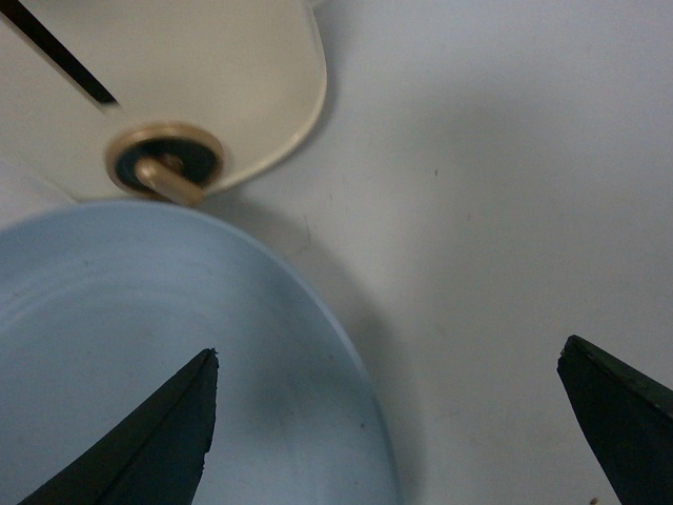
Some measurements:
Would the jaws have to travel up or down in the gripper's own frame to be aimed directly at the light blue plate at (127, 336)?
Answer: Down.
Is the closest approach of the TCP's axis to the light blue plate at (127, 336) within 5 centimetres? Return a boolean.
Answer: False
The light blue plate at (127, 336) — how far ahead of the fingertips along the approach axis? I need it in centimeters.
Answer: 5.6 centimetres.
